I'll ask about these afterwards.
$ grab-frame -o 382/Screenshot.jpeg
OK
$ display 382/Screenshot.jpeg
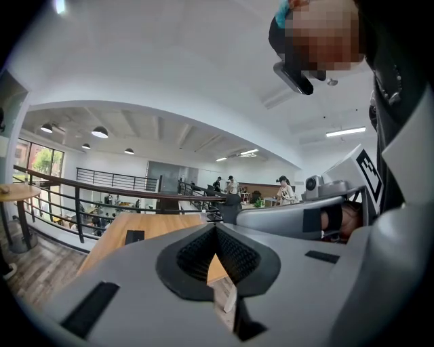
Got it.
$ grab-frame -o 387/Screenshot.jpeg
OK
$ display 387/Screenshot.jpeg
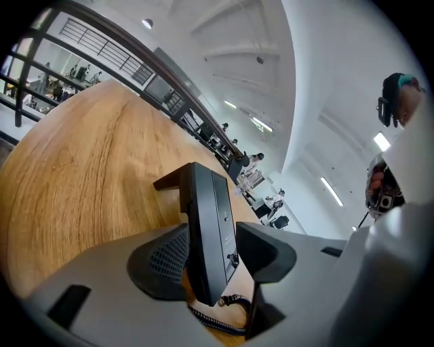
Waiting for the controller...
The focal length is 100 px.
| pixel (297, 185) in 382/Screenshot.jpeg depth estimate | 365 centimeters. |
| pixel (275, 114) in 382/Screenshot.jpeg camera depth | 262 centimeters. |
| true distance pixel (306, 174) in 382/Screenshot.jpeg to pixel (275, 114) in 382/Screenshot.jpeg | 272 centimeters. |
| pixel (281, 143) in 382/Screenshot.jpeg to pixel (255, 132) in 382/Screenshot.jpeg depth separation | 56 centimeters. |
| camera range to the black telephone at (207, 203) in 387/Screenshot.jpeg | 13 centimeters. |
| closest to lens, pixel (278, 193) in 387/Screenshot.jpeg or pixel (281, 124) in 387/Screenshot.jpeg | Pixel (281, 124) in 387/Screenshot.jpeg. |
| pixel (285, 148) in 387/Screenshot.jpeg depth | 231 centimeters. |
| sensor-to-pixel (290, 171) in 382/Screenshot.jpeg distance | 404 centimeters. |
